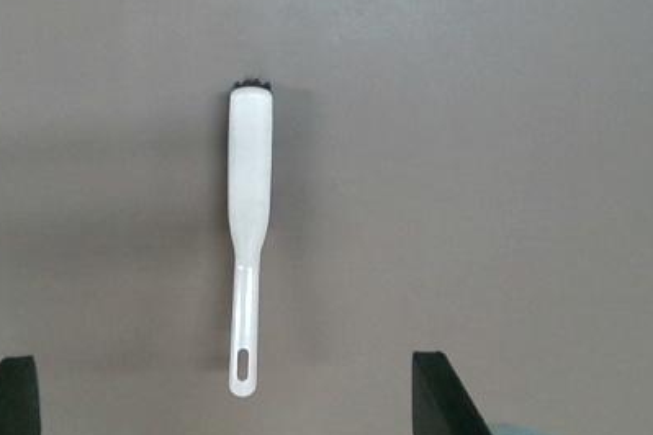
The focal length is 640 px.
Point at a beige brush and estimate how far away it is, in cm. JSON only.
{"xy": [249, 198], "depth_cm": 57.2}
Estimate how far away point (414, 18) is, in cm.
59.6
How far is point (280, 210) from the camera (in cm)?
62.2
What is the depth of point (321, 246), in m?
0.63
